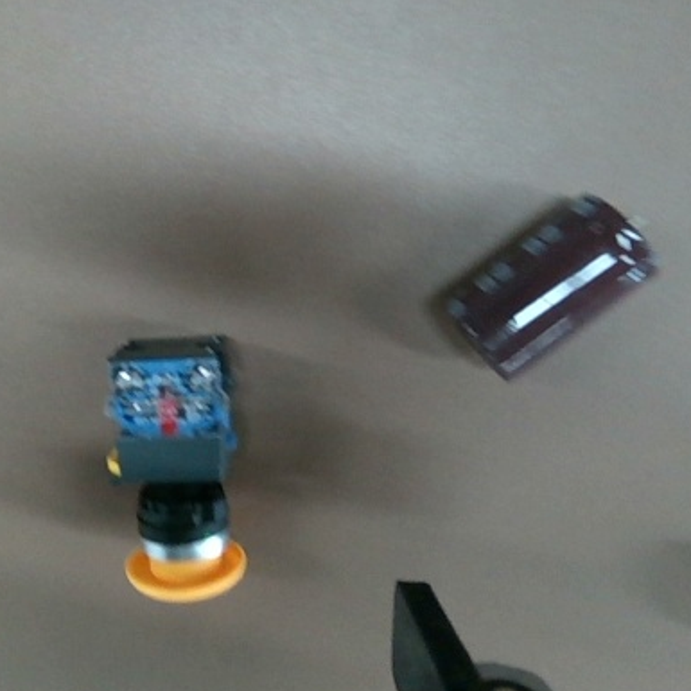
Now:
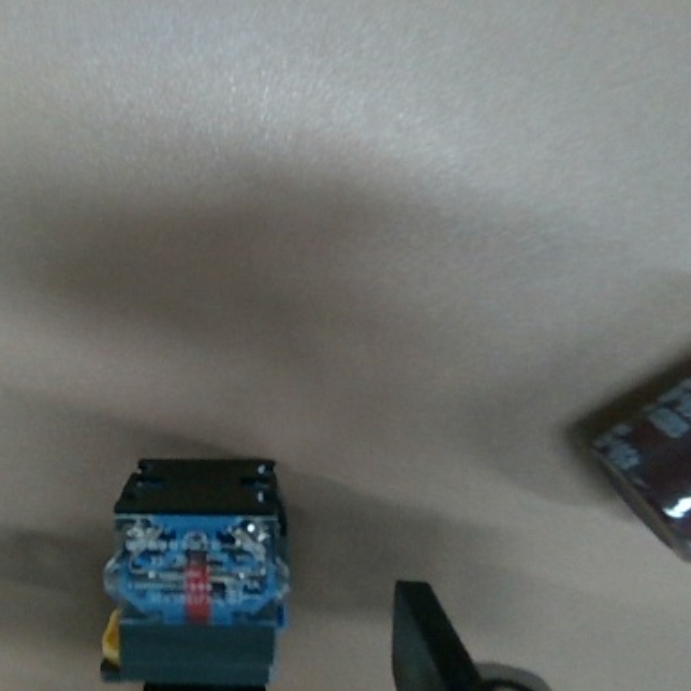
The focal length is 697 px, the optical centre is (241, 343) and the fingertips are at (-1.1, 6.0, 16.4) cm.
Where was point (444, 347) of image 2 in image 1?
[339, 250]
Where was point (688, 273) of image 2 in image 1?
[506, 182]
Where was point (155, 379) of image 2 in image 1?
[136, 282]
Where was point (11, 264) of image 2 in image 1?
[40, 223]
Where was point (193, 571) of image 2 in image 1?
[164, 400]
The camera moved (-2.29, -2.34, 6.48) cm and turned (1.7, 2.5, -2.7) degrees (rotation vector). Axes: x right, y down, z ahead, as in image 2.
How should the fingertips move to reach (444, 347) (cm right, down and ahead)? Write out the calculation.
Same point in image 1: (339, 250)
Lens distortion: small
Without the rotation = (339, 250) rotated by (-1.7, -2.5, 2.7) degrees = (312, 275)
Disparity in x = 312 - 444 = -132 px
Pixels from centre = 312 - 241 = 71 px
Depth = (focal length * move right - pixels from centre * move ahead) / disparity = (697 * (-2.29) - 71 * 6.48) / (-132) = (-1596.13 - 460.08) / (-132) = -2056.21 / (-132) = 15.6 cm
Right of the camera = (x - centre x) * depth / focal length = (444 - 241) * 15.6 / 697 = 4.5 cm
Down from the camera = (y - centre y) * depth / focal length = (347 - 343) * 15.6 / 697 = 0.1 cm
From the fingertips = (right, down, depth) - fingertips = (4.5, 0.1, 15.6) - (-1.1, 6.0, 16.4) = (5.6, -5.9, -0.8) cm
Between the fingers? no
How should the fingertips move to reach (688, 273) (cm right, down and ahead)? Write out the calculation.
Same point in image 1: (506, 182)
Lens distortion: small
Without the rotation = (506, 182) rotated by (-1.7, -2.5, 2.7) degrees = (477, 218)
Disparity in x = 477 - 688 = -211 px
Pixels from centre = 477 - 241 = 236 px
Depth = (focal length * move right - pixels from centre * move ahead) / disparity = (697 * (-2.29) - 236 * 6.48) / (-211) = (-1596.13 - 1529.28) / (-211) = -3125.41 / (-211) = 14.8 cm
Right of the camera = (x - centre x) * depth / focal length = (688 - 241) * 14.8 / 697 = 9.5 cm
Down from the camera = (y - centre y) * depth / focal length = (273 - 343) * 14.8 / 697 = -1.5 cm
From the fingertips = (right, down, depth) - fingertips = (9.5, -1.5, 14.8) - (-1.1, 6.0, 16.4) = (10.6, -7.5, -1.6) cm
Between the fingers? no
